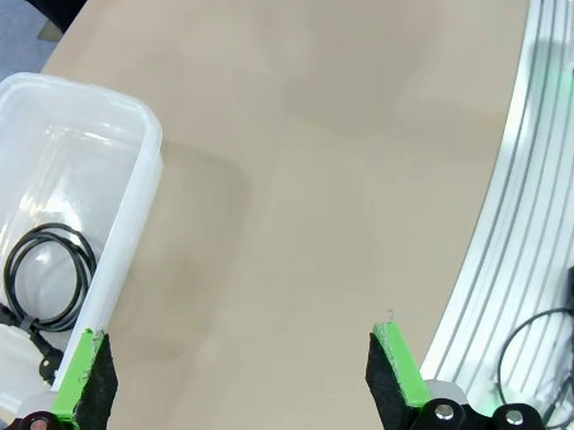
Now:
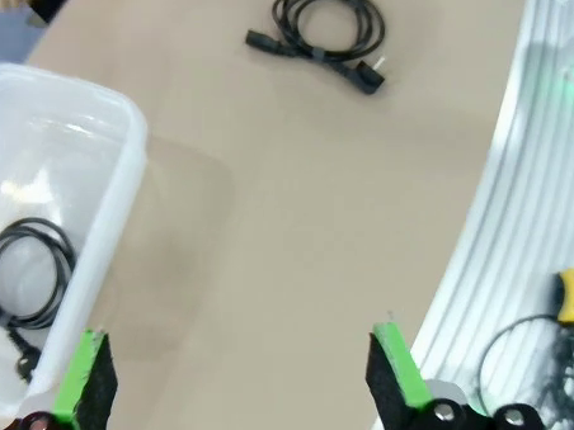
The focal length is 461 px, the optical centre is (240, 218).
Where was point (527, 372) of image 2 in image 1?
[547, 366]
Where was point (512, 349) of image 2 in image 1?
[531, 344]
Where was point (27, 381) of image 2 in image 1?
[50, 381]
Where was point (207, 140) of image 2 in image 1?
[222, 143]
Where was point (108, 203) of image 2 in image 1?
[127, 205]
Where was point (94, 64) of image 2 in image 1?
[109, 73]
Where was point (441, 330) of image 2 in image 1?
[458, 327]
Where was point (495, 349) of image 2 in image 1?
[514, 344]
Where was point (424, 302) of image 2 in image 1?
[440, 297]
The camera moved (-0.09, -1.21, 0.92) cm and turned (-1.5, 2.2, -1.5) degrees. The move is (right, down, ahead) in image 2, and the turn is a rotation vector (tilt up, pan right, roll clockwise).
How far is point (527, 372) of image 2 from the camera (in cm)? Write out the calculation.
Match in image 1: (547, 366)
Lens distortion: too large to triangulate
Depth ~ 59.5 cm
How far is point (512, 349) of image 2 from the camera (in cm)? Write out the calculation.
Match in image 1: (531, 344)
Lens distortion: too large to triangulate
Depth ~ 60.1 cm
